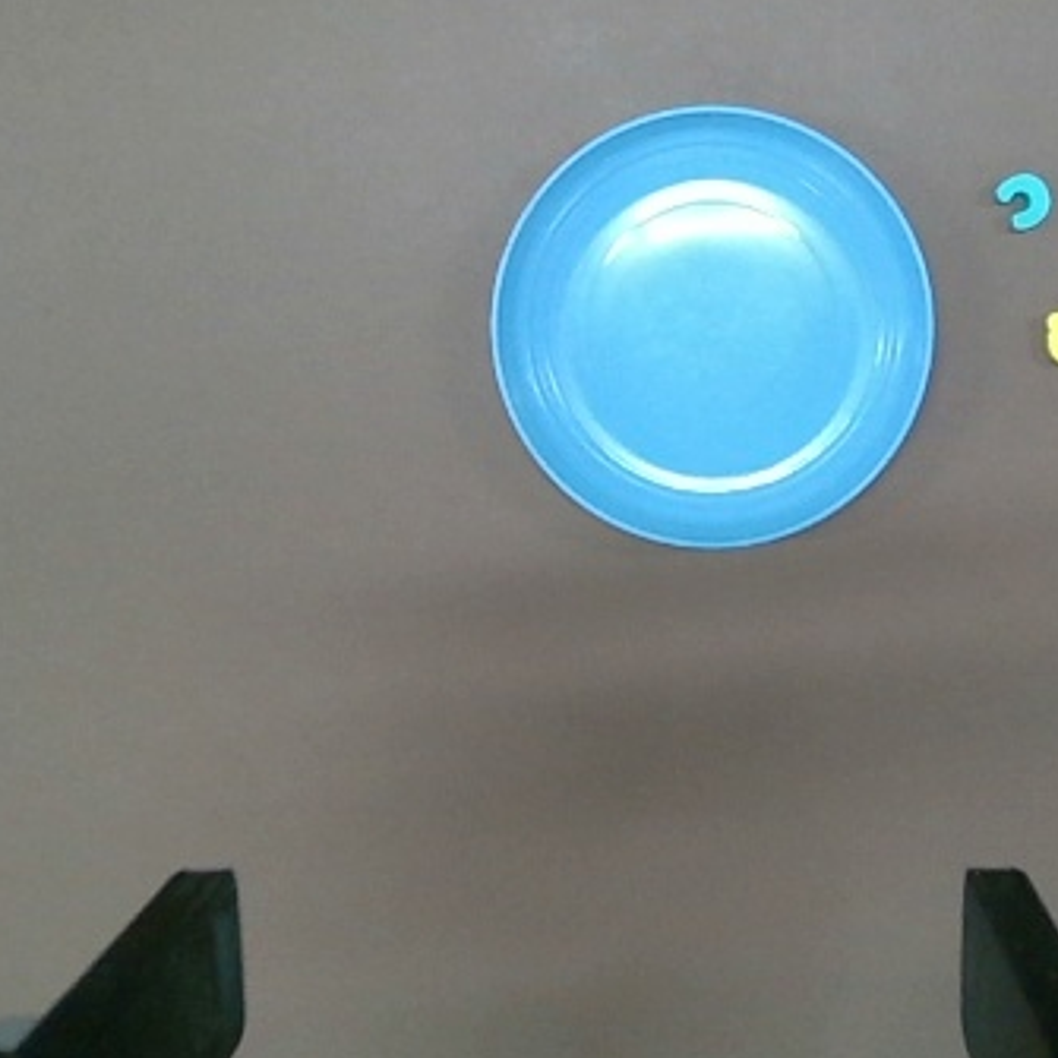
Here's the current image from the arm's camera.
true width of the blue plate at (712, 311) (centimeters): 19.6
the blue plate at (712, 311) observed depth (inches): 22.1
